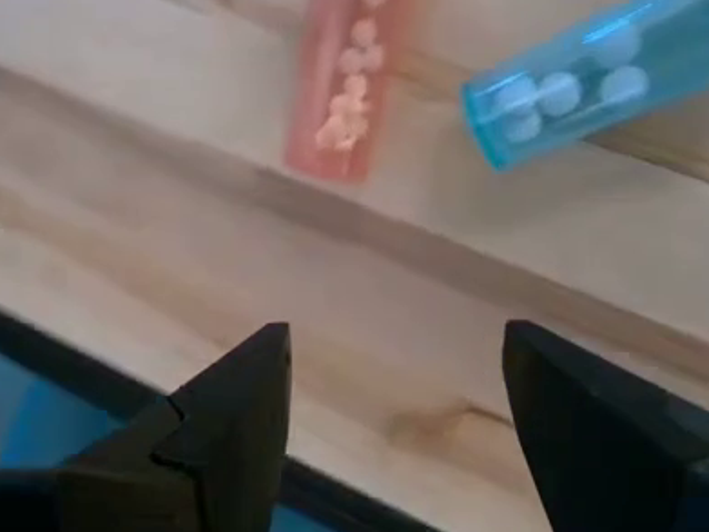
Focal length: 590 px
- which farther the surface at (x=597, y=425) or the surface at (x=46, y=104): the surface at (x=46, y=104)
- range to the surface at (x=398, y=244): 0.17 m
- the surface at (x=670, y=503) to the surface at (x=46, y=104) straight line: 0.20 m
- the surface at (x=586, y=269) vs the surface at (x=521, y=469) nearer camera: the surface at (x=586, y=269)
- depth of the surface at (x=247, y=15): 0.16 m
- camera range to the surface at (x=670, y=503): 0.06 m
